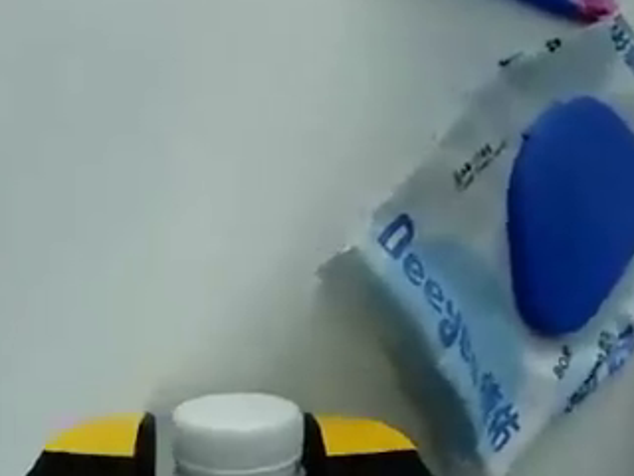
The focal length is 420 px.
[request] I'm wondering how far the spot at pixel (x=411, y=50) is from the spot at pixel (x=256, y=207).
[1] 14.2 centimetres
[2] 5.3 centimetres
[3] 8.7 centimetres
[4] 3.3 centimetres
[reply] [3] 8.7 centimetres
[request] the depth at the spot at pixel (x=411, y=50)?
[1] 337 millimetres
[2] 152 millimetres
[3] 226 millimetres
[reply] [2] 152 millimetres
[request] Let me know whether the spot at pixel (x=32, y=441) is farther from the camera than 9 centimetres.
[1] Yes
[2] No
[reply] [1] Yes
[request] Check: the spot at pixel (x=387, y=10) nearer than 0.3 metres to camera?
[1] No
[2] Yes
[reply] [2] Yes
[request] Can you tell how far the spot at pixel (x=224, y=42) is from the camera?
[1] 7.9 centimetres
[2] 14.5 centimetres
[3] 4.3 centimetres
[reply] [2] 14.5 centimetres
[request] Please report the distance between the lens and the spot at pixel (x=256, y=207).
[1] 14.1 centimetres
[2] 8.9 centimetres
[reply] [1] 14.1 centimetres
